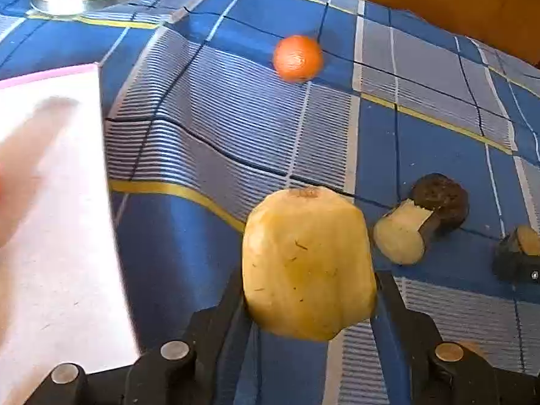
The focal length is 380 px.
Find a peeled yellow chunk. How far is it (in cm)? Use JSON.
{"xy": [309, 262], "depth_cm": 9.7}
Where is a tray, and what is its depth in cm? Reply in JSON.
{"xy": [69, 243], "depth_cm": 16.3}
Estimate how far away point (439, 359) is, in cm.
7.3
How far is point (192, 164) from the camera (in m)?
0.199
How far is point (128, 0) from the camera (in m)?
0.312
